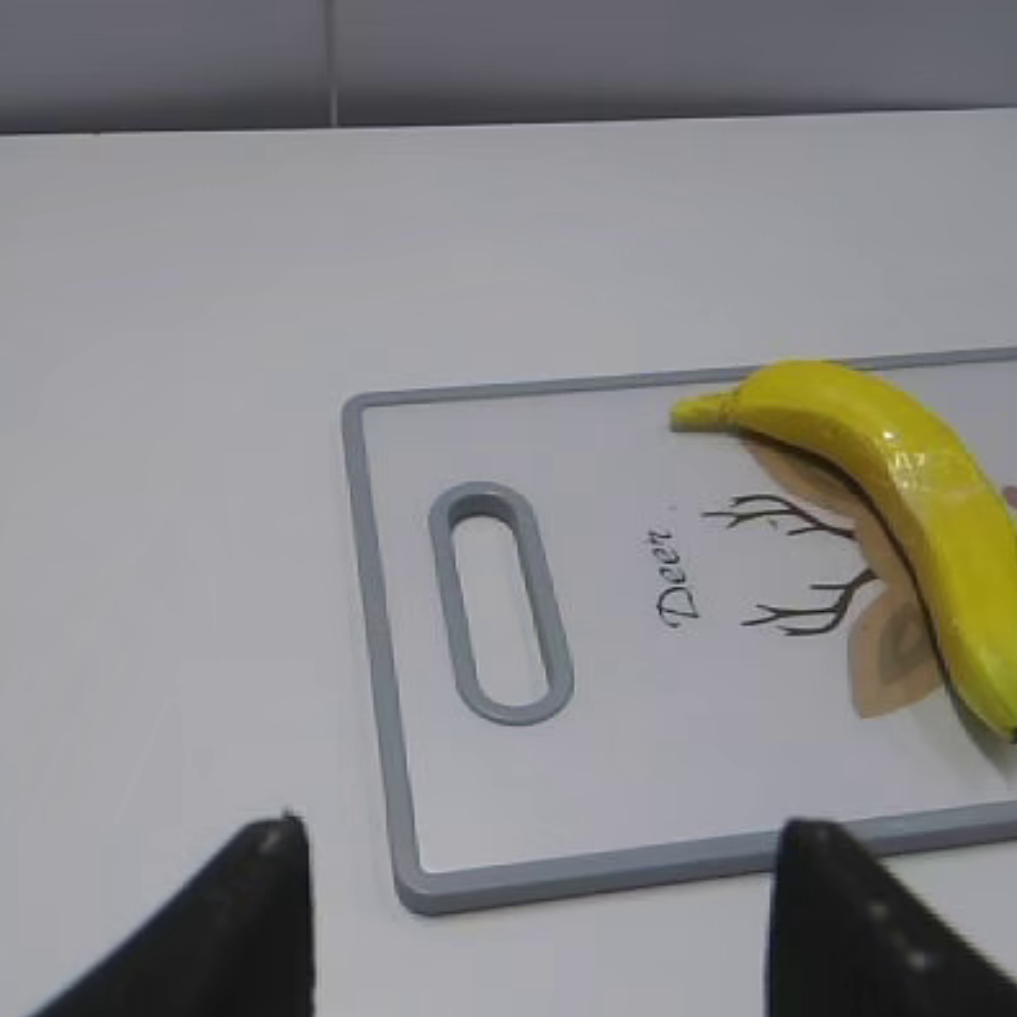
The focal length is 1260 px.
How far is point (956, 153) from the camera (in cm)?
65.8
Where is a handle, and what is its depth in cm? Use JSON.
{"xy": [475, 500], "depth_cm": 47.7}
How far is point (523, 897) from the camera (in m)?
0.374
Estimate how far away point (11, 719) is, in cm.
40.9
